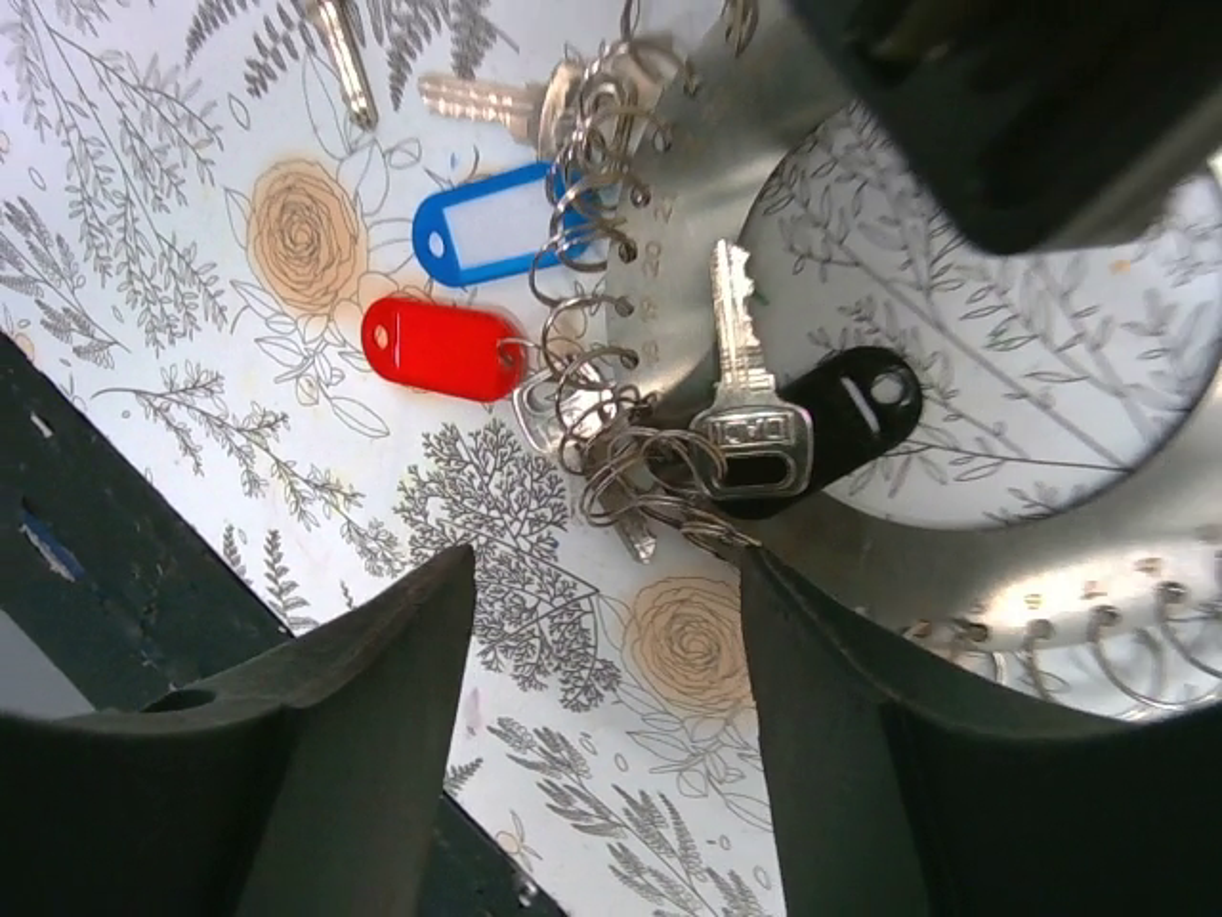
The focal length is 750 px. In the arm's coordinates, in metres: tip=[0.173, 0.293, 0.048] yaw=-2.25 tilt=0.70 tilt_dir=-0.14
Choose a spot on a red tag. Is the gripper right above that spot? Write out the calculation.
Red tag: pixel (422, 344)
Spot straight below the gripper: (659, 514)
Gap right in the image ≈ -0.062 m
Gap up in the image ≈ 0.036 m
Image right, in the arm's axes = (cos(yaw), sin(yaw)) = (cos(-2.25), sin(-2.25)) = (-0.628, -0.778)
Image up, in the arm's axes = (-sin(yaw), cos(yaw)) = (0.778, -0.628)
Move = gap right × image right + gap up × image up = -0.062 × (-0.628, -0.778) + 0.036 × (0.778, -0.628) = (0.067, 0.026) m
New position = tip + move = (0.173, 0.293) + (0.067, 0.026) = (0.240, 0.319) m
Distance to move = √(0.067² + 0.026²) = 0.072 m
Lined up (within 0.02 m)? 0.072 ≥ 0.02, so no
